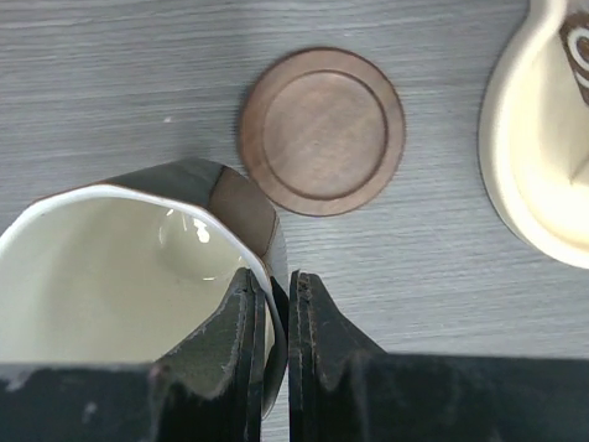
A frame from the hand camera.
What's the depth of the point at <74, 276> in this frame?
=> Around 16.3 cm
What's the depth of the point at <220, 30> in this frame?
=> Around 24.8 cm
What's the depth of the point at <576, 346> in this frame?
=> Around 31.2 cm
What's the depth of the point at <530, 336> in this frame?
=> Around 30.8 cm
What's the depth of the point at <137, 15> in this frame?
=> Around 24.3 cm
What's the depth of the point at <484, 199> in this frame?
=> Around 28.2 cm
